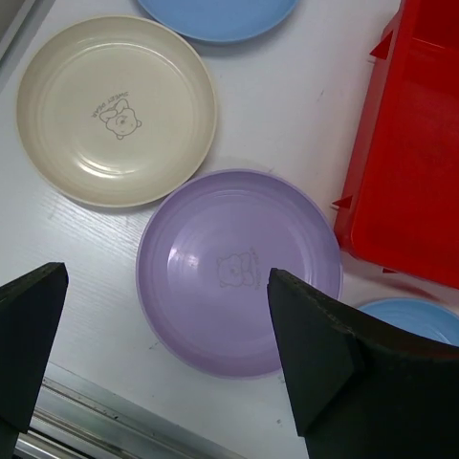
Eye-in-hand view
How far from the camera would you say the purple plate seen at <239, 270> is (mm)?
379mm
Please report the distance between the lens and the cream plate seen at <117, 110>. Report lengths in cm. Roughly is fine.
39cm
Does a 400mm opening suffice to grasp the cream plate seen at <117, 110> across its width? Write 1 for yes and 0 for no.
1
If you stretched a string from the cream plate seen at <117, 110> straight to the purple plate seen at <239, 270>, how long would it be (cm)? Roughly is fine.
21cm
